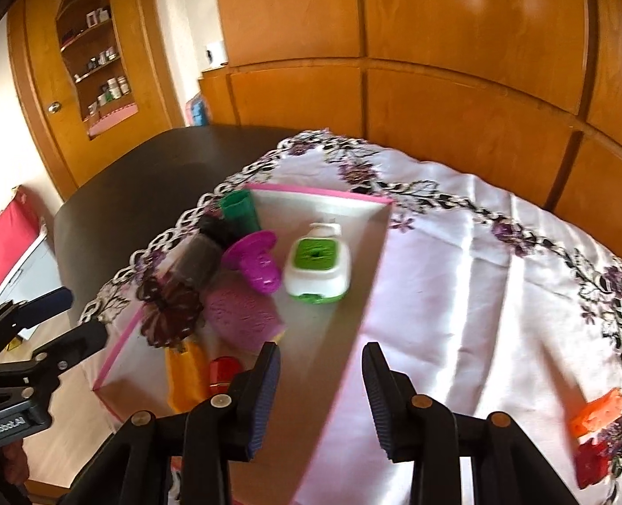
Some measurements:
Operator: Tell me the distance from the camera to the surface at [240, 206]. Use centimeters. No need to be exact. Reply in plain English.
Robot: The camera sees the surface at [240, 206] at a depth of 26 cm.
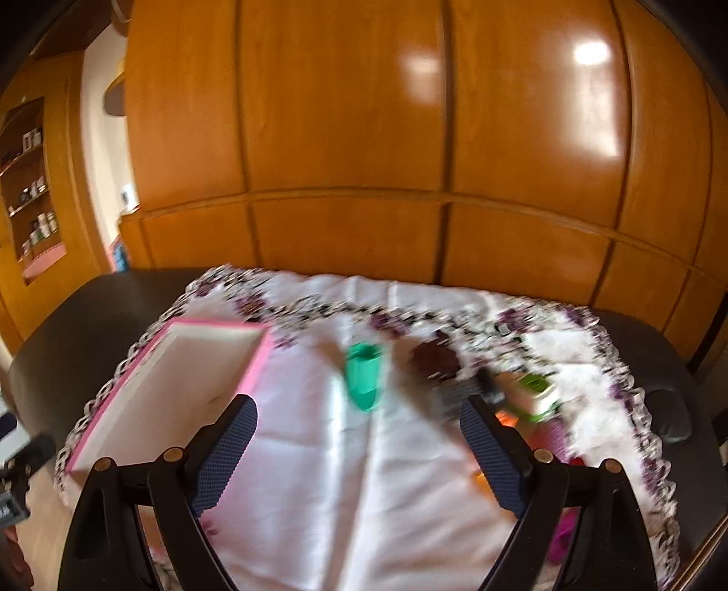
Operator: Tell me the distance from the camera to the surface at [356, 417]. Use centimeters. No need to be exact. Reply in plain English.
Robot: The camera sees the surface at [356, 417] at a depth of 28 cm.
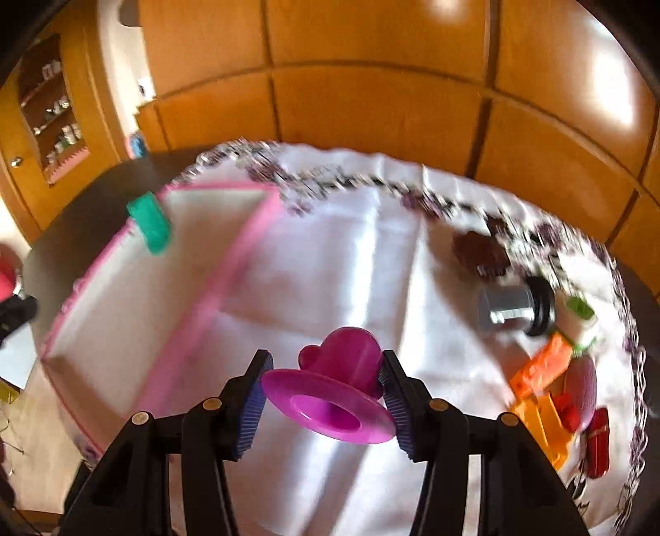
Operator: Tell me the distance from the camera to the surface at [426, 358]. Use centimeters. No need to be exact. Reply in plain English.
Robot: The camera sees the surface at [426, 358] at a depth of 18 cm.
